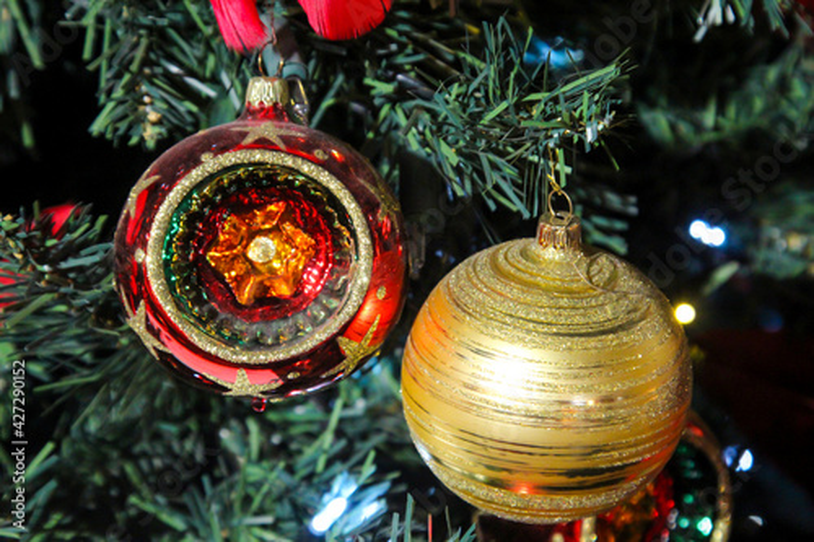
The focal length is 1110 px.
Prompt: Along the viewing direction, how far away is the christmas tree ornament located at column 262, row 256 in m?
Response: 0.329

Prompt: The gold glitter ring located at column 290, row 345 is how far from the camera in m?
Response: 0.317

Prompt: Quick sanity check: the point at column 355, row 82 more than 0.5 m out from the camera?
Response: Nope.

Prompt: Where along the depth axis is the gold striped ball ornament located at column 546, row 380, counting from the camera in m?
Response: 0.284

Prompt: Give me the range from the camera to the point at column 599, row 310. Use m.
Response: 0.291

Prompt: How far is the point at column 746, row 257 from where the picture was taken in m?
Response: 0.436

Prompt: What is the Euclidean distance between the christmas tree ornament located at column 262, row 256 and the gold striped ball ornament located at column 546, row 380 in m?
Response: 0.095

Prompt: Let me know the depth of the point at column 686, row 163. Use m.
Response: 0.417

